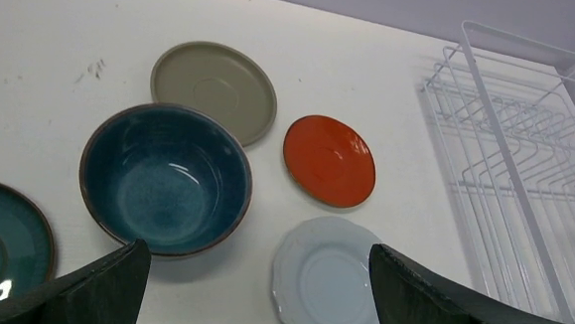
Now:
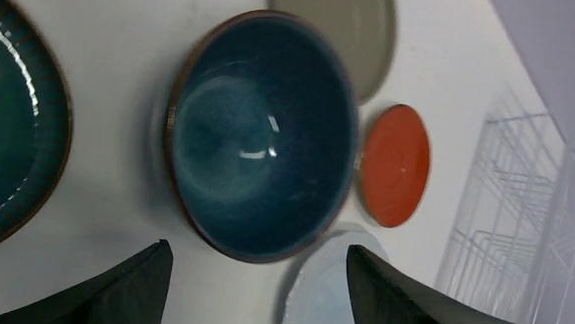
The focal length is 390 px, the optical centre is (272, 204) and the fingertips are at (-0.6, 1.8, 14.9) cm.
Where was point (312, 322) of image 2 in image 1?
[318, 307]
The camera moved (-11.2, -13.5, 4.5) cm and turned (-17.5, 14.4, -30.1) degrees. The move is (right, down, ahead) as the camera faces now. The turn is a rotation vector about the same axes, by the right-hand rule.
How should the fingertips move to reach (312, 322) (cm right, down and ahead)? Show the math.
Same point in image 1: (318, 307)
Lens distortion: small
With the camera's turn undone = (318, 307) rotated by (17.5, -14.4, 30.1) degrees = (197, 174)
Disparity in y = 174 - 322 = -148 px
Pixels from centre = 174 - 204 = -30 px
Depth = (focal length · move down - pixels from centre · move ahead) / disparity = (390 · (-13.5) - (-30) · 4.5) / (-148) = (-5265 - (-135)) / (-148) = -5130 / (-148) = 34.7 cm
Right of the camera = (x - centre x) · depth / focal length = (312 - 272) · 34.7 / 390 = 3.6 cm
Down from the camera = (y - centre y) · depth / focal length = (322 - 204) · 34.7 / 390 = 10.5 cm
From the fingertips = (right, down, depth) - fingertips = (3.6, 10.5, 34.7) - (-0.6, 1.8, 14.9) = (4.2, 8.7, 19.8) cm
Between the fingers? no
